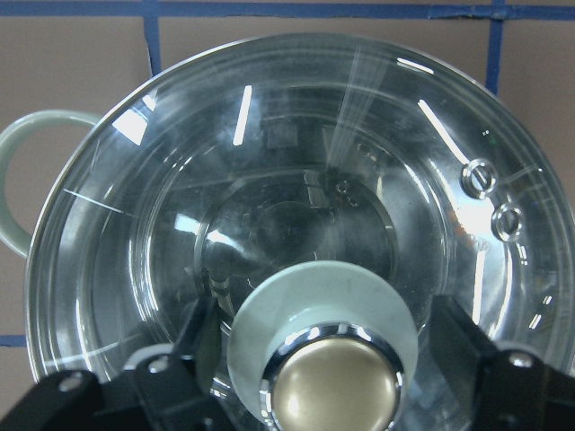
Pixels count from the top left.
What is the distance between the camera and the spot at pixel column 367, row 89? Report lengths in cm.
approximately 17.2 centimetres
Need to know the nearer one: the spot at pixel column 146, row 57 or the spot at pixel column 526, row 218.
the spot at pixel column 526, row 218
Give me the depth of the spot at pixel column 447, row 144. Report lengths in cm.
approximately 17.6 centimetres
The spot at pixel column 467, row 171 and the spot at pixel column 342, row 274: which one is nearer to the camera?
the spot at pixel column 342, row 274
